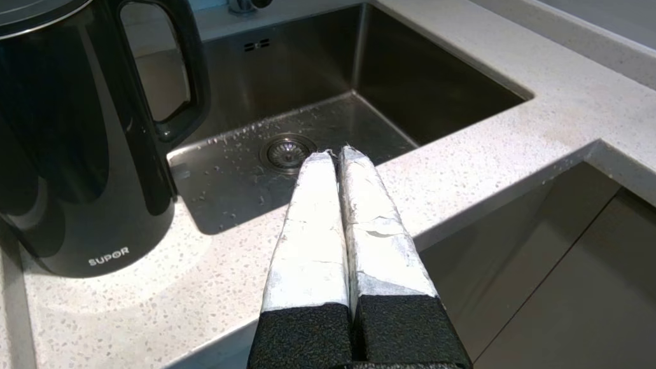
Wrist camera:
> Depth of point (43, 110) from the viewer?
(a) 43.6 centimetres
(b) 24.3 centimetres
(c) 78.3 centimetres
b
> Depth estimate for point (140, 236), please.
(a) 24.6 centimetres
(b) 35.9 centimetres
b
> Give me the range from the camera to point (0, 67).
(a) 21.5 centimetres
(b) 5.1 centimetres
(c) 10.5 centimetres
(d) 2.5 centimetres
a
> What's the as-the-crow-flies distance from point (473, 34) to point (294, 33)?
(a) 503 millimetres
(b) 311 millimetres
b
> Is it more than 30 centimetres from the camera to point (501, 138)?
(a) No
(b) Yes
b
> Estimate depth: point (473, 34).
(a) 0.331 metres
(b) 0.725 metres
b
